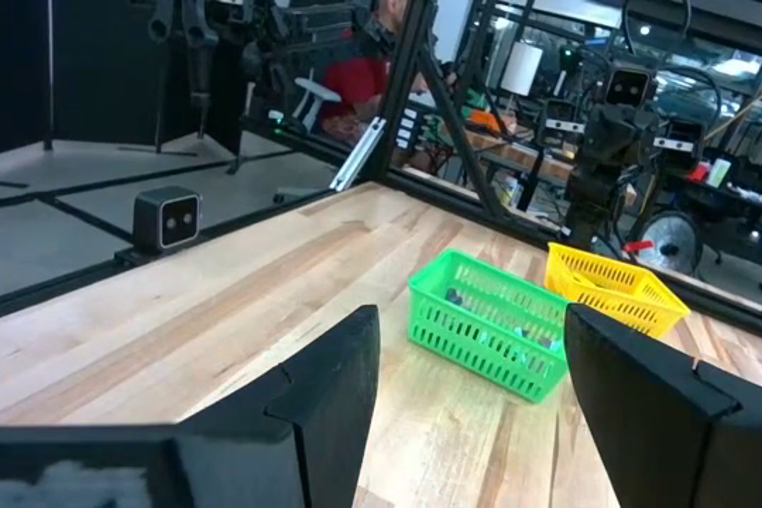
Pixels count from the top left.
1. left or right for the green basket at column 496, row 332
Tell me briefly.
Right, that's it.
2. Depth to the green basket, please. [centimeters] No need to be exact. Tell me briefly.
About 36 centimeters from the camera.
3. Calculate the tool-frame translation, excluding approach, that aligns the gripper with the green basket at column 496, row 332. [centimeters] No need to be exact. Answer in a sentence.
Move the gripper 3 centimeters to the right and 13 centimeters down.
